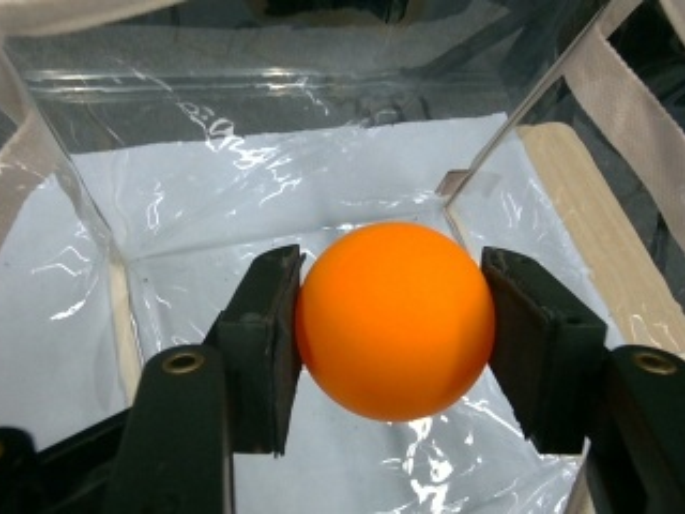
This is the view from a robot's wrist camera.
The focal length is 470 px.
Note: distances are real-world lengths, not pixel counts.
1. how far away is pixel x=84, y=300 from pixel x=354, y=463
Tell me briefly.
Around 18.5 cm, point to point.
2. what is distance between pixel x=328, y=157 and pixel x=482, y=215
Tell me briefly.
Looks like 13.0 cm.
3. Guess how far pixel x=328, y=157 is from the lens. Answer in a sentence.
It's roughly 35.7 cm from the lens.
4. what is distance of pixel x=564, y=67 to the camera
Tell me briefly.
Depth: 21.9 cm.
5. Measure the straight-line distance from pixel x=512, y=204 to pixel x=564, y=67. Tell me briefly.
Roughly 17.2 cm.
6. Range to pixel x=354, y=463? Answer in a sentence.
Pixel x=354, y=463 sits about 27.1 cm away.
